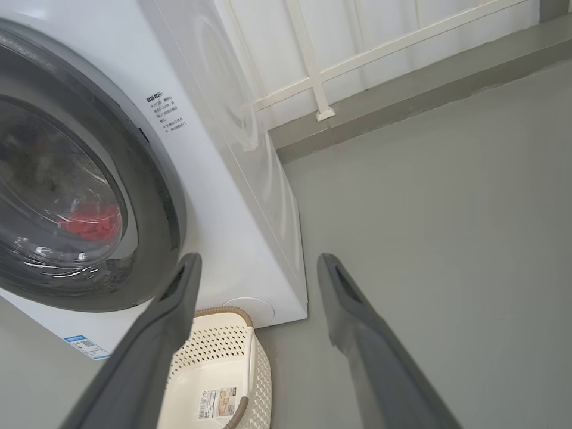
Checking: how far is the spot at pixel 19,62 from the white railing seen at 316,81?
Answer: Close to 1019 mm.
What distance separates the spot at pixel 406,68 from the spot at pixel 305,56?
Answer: Roughly 410 mm in a straight line.
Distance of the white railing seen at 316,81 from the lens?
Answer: I'd estimate 1129 mm.
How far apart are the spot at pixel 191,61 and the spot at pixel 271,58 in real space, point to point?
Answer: 829 mm or so.
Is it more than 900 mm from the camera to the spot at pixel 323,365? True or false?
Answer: False.
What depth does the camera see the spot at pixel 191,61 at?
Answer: Roughly 372 mm from the viewpoint.
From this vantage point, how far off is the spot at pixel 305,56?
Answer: Depth: 1080 mm.
